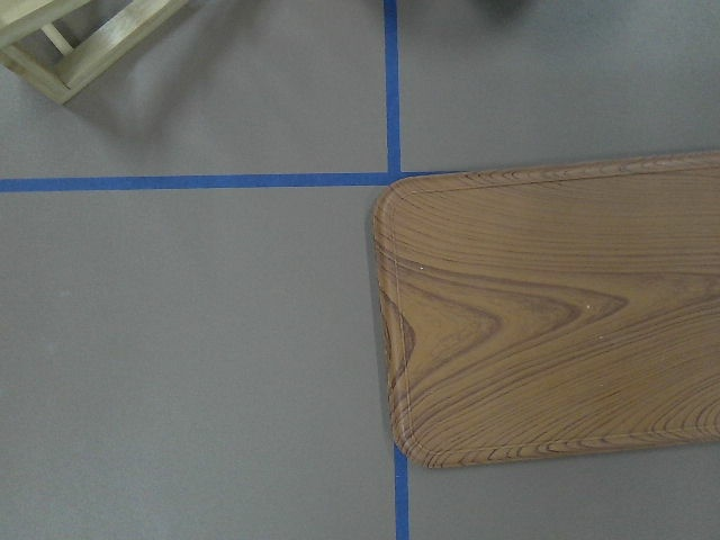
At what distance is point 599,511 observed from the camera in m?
0.40

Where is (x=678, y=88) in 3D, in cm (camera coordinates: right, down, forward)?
(25.1, -14.6, 41.1)

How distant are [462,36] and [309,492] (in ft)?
1.22

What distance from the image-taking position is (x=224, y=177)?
1.334 ft

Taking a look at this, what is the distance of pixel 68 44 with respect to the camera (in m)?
0.40

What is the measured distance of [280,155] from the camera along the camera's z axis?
1.337ft

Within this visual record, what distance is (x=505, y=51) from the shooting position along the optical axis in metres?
0.41

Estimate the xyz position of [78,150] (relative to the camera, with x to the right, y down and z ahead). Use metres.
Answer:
(-0.220, -0.096, 0.406)

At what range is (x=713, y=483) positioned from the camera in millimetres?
397

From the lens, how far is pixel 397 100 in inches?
16.16

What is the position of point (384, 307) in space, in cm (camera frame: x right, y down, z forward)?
(1.8, 2.6, 39.4)

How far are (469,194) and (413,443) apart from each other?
192 millimetres

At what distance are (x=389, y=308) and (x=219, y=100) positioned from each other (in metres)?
0.21

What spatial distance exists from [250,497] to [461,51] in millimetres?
381

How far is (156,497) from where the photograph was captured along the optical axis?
394 mm

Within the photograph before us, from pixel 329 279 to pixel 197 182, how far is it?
12.7 centimetres

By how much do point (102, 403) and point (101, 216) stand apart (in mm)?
143

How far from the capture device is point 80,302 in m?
0.40
